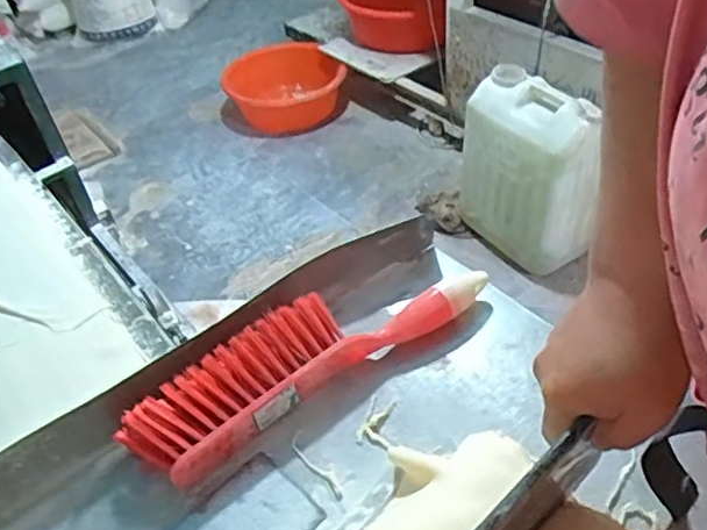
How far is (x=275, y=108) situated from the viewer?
2045 millimetres

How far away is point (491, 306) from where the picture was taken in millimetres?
569

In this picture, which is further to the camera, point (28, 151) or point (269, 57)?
point (269, 57)

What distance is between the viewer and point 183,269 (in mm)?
1681

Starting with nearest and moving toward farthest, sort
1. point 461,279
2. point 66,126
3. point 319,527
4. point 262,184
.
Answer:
1. point 319,527
2. point 461,279
3. point 262,184
4. point 66,126

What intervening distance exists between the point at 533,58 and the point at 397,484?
1.326m

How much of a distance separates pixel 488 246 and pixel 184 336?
801 millimetres

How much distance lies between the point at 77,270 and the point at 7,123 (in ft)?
1.917

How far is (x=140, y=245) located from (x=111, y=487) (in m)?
1.356

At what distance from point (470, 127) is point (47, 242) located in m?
0.943

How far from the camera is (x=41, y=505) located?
1.567 feet

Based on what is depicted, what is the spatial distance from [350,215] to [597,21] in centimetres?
140.7

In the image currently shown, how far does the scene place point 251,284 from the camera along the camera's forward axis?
1.609m

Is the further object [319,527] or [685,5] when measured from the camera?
[319,527]

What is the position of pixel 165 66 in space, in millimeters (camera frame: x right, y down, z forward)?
(-708, -749, 2504)

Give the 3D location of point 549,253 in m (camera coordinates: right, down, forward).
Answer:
(0.452, -0.026, 1.516)

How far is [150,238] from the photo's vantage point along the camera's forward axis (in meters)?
1.793

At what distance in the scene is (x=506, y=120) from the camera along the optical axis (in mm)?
1391

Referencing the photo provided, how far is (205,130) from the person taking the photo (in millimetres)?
2168

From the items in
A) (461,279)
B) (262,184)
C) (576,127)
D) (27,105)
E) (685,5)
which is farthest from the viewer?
(262,184)

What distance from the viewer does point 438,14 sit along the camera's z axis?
179.3 centimetres

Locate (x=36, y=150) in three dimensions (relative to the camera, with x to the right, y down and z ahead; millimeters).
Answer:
(-762, -276, 1603)

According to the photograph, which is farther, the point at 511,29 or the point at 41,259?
the point at 511,29
